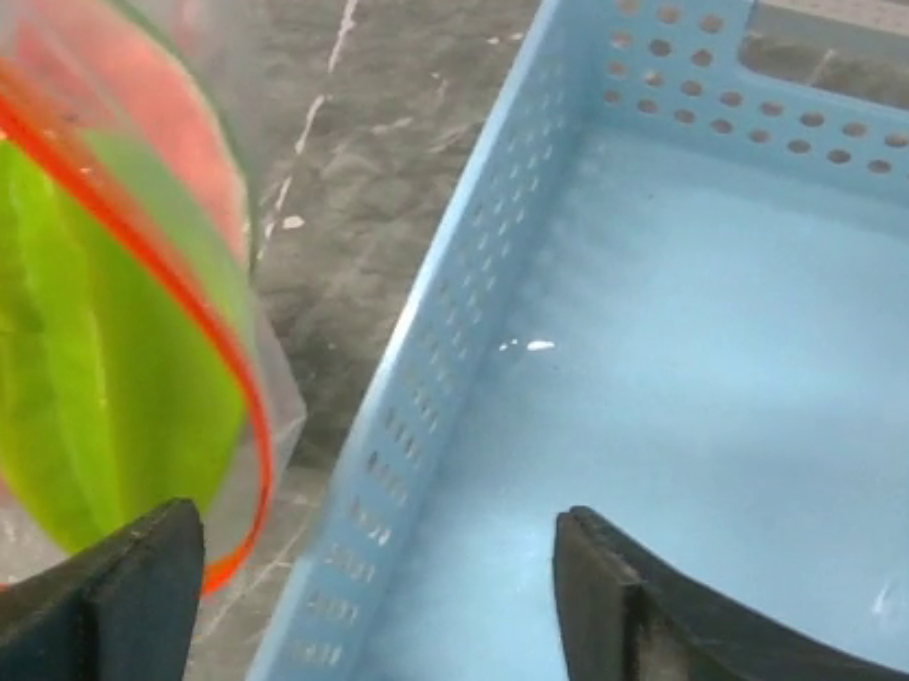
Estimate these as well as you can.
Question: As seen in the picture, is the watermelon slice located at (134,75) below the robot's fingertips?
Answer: No.

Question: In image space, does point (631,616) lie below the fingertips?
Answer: Yes.

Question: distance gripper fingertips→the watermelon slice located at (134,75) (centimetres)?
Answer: Around 16.1 cm.

